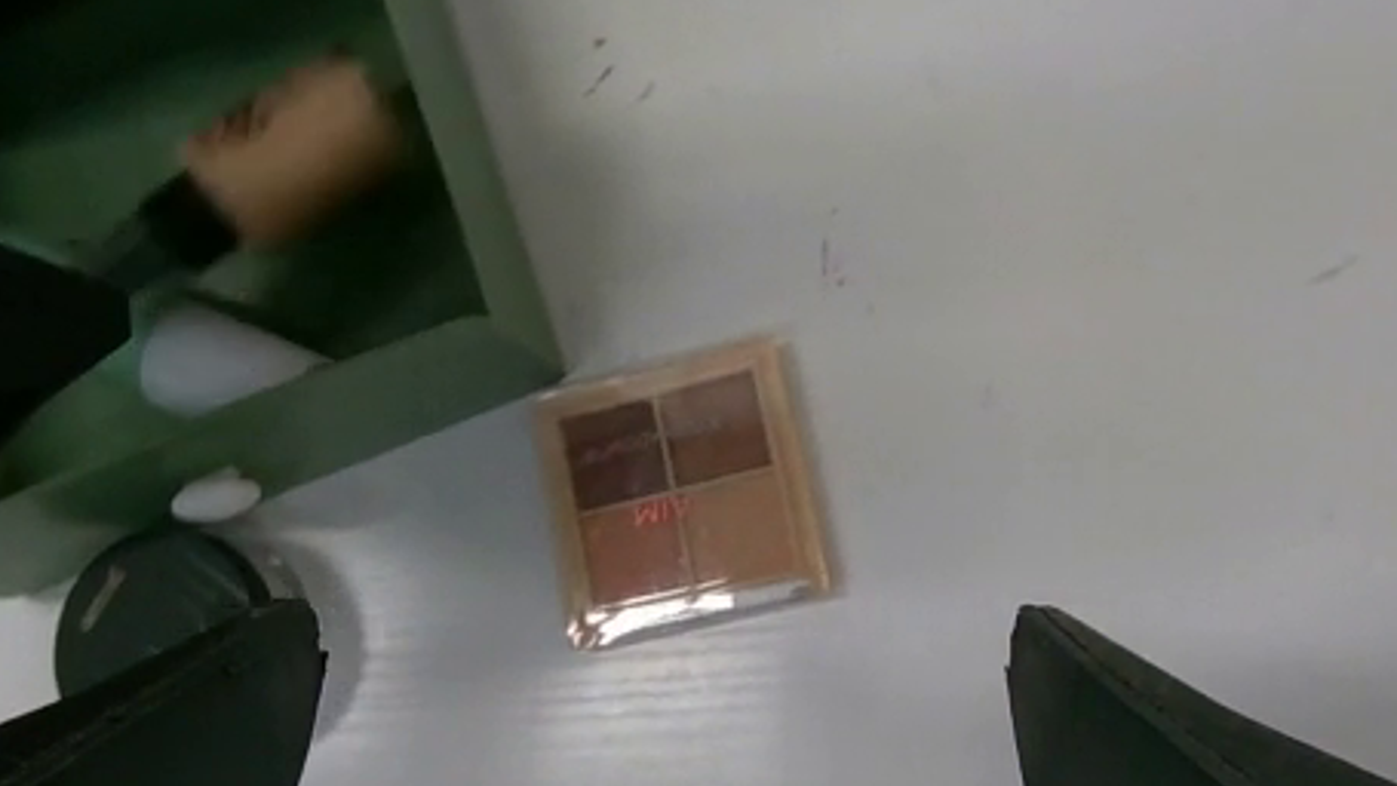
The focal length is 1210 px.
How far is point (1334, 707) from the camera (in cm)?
27.2
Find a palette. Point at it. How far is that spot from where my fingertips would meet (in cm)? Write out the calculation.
Where the fingertips would meet: at (658, 631), depth ≈ 14.9 cm
Palette: at (683, 489), depth ≈ 30.8 cm
Ahead = object depth − fingertip depth = 30.8 − 14.9 = 15.9 cm
Right of the fingertips ≈ 0.0 cm
Down from the fingertips ≈ -1.6 cm
Straight-line distance = √(ahead² + right² + down²) = √(15.9² + 0.0² + (-1.6)²) = 16.0 cm
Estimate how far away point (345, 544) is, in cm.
33.2
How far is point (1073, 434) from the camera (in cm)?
29.4
